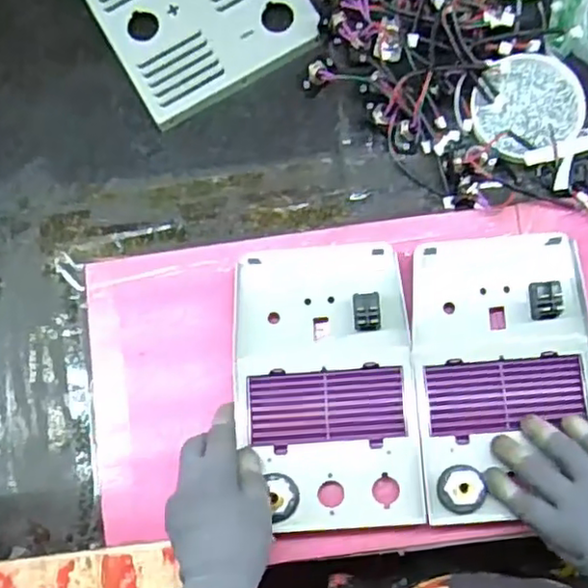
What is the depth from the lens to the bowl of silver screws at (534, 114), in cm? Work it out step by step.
Edge pixels: (469, 107), (586, 107)
Real size across the line of sight ≈ 10.4 cm
Size in the image = 586 − 469 = 117 px
Focal length ≈ 650 px
Depth = focal length × real size / size in the image = 650 × 10.4 / 117 = 57.8 cm
